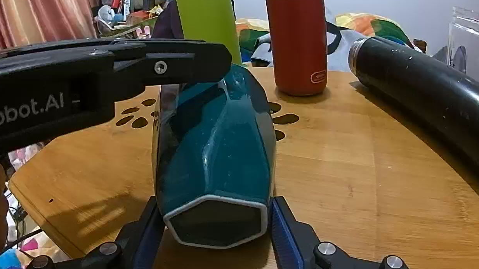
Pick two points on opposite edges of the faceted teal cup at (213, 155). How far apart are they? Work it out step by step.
True size ≈ 5.3 cm
Edges: (155, 155), (275, 157)
Size in pixels = √((275 − 155)² + (157 − 155)²) = 120 px
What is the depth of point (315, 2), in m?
0.180
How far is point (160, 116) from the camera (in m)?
0.122
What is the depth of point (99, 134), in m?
0.252
